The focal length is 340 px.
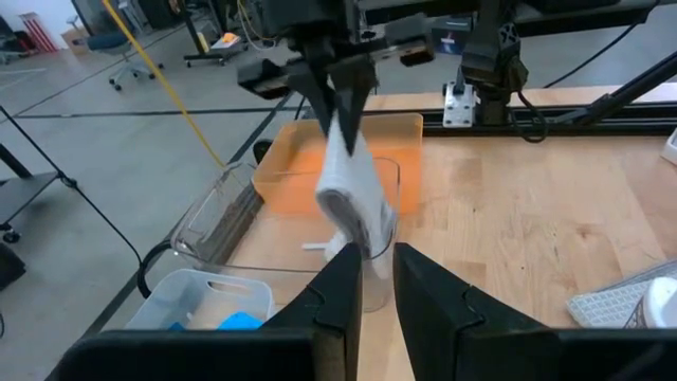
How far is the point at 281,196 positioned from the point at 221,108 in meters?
2.84

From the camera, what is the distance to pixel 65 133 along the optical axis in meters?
3.28

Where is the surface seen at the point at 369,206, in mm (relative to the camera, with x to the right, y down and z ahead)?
(25, 11, 302)

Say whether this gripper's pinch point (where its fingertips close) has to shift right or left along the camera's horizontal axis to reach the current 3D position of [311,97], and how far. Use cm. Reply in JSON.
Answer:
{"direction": "left", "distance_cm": 3.7}

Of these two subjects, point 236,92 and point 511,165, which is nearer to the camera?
point 511,165

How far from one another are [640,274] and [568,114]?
0.993ft

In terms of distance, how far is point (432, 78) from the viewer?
2.72 metres

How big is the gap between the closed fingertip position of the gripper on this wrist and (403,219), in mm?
392

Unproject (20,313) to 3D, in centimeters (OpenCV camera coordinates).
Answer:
(-154.5, 57.4, 163.5)

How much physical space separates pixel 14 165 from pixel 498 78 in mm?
3234

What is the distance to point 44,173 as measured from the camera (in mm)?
2468

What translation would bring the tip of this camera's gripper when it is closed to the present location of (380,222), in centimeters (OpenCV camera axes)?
(2.7, 0.8, 21.7)

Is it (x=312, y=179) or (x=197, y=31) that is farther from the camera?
(x=197, y=31)

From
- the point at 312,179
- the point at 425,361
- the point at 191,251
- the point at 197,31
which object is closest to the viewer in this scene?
the point at 425,361

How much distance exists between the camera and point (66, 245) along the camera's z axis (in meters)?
1.98

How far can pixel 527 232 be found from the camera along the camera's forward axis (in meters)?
0.44

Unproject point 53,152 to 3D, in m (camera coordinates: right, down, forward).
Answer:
(-2.562, -0.371, 3.013)

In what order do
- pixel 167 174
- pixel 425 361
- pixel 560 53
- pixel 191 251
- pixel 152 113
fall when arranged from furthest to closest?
pixel 152 113, pixel 560 53, pixel 167 174, pixel 191 251, pixel 425 361

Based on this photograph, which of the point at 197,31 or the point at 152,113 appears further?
the point at 197,31

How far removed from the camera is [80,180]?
2.54 metres

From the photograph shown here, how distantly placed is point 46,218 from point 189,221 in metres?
2.54

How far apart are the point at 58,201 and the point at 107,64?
3365 millimetres

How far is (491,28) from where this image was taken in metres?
0.52

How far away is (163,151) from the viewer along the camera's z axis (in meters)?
2.64

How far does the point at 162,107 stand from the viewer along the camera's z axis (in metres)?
3.36

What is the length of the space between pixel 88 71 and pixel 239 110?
3.29 metres

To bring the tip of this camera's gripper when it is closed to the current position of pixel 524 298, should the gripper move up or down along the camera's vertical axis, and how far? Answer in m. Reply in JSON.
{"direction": "down", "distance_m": 0.095}
